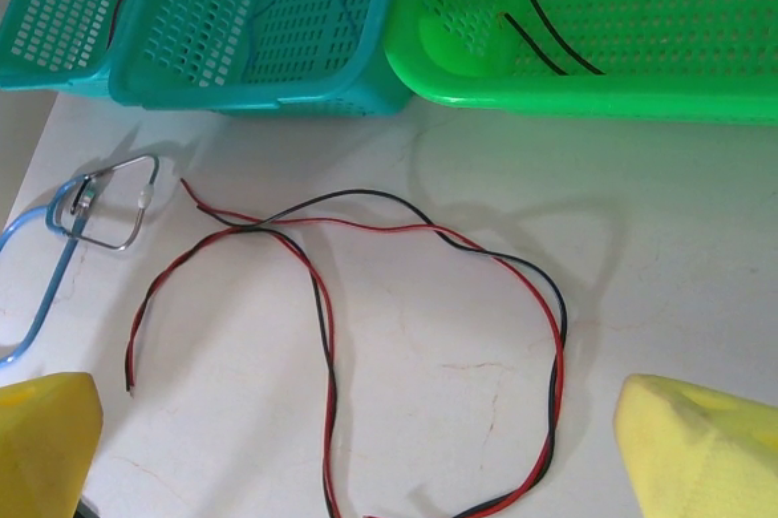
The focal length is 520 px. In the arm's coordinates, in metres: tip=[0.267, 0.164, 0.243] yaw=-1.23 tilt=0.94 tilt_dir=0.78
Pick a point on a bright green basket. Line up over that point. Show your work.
Bright green basket: at (669, 13)
Going straight down, the gripper lands at: (570, 404)
Offset right in the image ≈ 0.085 m
Offset up in the image ≈ 0.219 m
Image right, in the arm's axes = (cos(yaw), sin(yaw)) = (cos(-1.23), sin(-1.23)) = (0.334, -0.942)
Image up, in the arm's axes = (-sin(yaw), cos(yaw)) = (0.942, 0.334)
Move = offset right × image right + offset up × image up = 0.085 × (0.334, -0.942) + 0.219 × (0.942, 0.334) = (0.235, -0.007) m
New position = tip + move = (0.267, 0.164) + (0.235, -0.007) = (0.502, 0.157) m
Length of the move = √(0.235² + (-0.007)²) = 0.235 m
Lined up before moving (within 0.02 m)? 0.235 ≥ 0.02, so no
